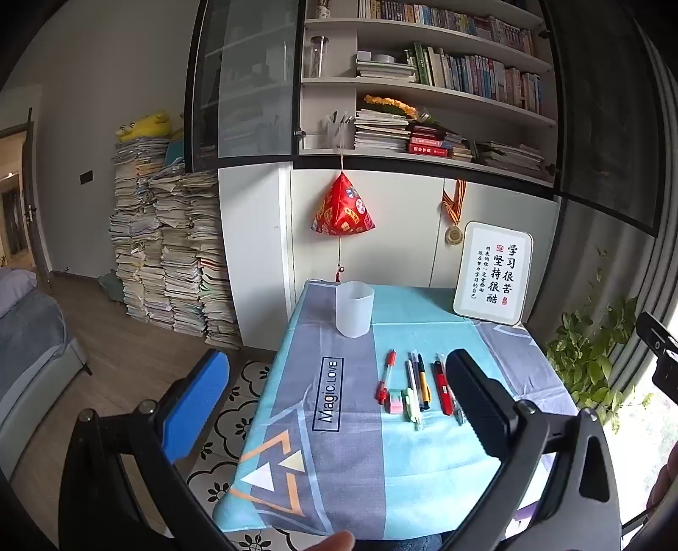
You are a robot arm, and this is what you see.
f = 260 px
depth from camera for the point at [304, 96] Maybe 31 inches.
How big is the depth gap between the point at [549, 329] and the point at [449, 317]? by 10 inches
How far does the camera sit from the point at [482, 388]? Estimated at 3 inches.
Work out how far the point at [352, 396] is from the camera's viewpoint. About 15 inches.
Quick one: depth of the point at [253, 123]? 21 inches.
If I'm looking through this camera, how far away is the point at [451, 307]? That's 25 inches.
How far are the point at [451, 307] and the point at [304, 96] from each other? approx 34 inches
